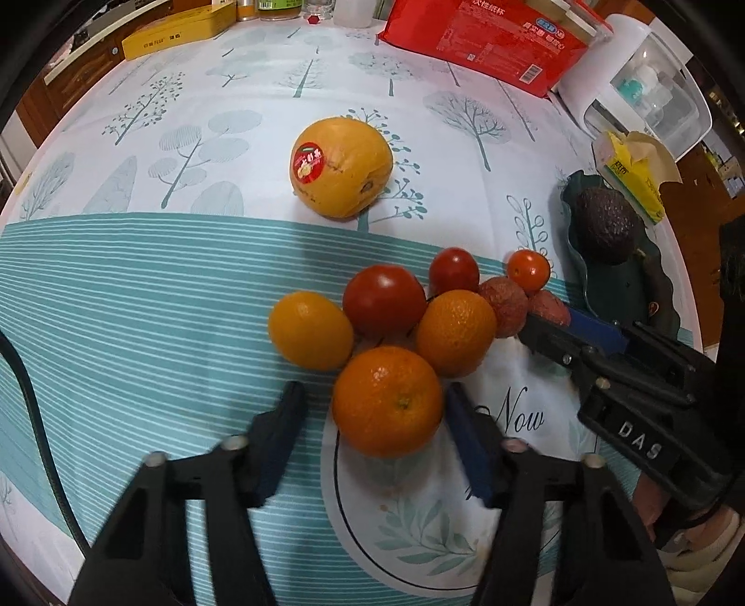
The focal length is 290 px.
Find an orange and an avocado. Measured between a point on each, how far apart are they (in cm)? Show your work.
Orange: pixel (386, 402), depth ≈ 9.3 cm
Avocado: pixel (606, 223), depth ≈ 14.9 cm
Gap across the image ≈ 19.4 cm
Depth gap = 14.9 - 9.3 = 5.6 cm
Total distance = sqrt(gap across the image^2 + depth gap^2) = sqrt(19.4^2 + 5.6^2) = 20.2 cm
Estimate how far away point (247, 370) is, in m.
0.12
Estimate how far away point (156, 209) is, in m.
0.13
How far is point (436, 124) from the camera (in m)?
0.20
